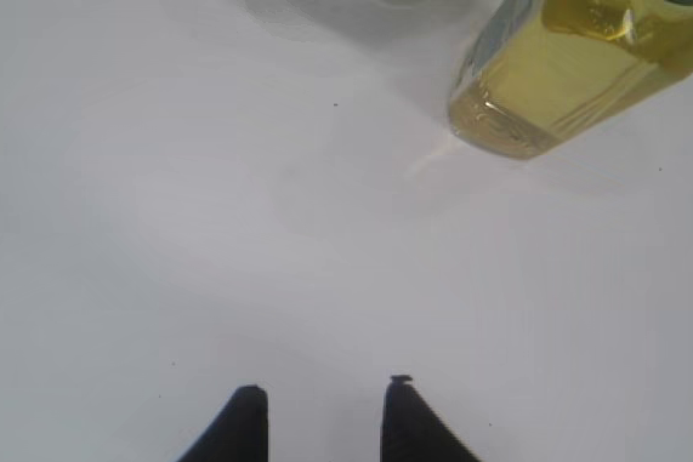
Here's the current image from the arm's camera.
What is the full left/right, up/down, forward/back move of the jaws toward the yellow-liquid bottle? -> Right by 3.5 inches; up by 2.5 inches; forward by 5.5 inches.
